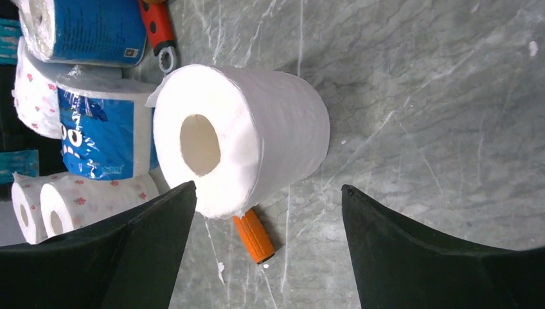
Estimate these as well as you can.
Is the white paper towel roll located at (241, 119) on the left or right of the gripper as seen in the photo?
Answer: left
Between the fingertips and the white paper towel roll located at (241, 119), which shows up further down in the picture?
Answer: the fingertips
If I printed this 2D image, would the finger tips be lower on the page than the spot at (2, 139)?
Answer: yes
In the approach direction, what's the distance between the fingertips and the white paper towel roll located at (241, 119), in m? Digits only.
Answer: 0.036
